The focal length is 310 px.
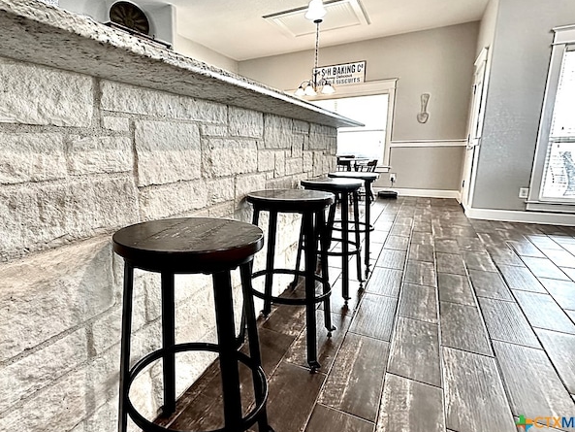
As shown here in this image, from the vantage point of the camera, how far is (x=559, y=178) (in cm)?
360

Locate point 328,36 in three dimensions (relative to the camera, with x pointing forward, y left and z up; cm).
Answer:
(562, -76, 331)

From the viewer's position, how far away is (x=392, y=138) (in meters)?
5.95

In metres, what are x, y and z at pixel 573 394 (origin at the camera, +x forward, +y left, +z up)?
(1.11, -1.04, -0.65)

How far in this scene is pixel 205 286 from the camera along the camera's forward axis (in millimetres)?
1234

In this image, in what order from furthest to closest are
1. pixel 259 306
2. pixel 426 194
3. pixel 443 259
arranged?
pixel 426 194 > pixel 443 259 > pixel 259 306

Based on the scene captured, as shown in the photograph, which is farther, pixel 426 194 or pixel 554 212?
pixel 426 194

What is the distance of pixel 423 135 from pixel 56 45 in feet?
19.8

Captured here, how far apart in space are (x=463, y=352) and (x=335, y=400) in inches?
26.0

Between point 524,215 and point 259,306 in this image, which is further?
point 524,215

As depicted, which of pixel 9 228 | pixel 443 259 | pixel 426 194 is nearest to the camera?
pixel 9 228

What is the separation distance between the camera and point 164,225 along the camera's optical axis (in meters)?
0.84

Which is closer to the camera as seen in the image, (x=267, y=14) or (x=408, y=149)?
(x=267, y=14)

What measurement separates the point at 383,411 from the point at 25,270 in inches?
43.5

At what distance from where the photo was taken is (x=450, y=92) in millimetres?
5358

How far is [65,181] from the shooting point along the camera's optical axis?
2.37ft

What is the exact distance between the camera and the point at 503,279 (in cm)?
212

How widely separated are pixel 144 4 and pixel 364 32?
3584 mm

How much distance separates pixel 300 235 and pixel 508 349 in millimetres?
1185

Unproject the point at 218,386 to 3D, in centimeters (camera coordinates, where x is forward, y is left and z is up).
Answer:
(116, 26, -64)

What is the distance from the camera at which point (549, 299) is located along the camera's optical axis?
183 cm

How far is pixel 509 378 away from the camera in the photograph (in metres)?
1.20

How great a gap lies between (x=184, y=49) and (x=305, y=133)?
5031 mm
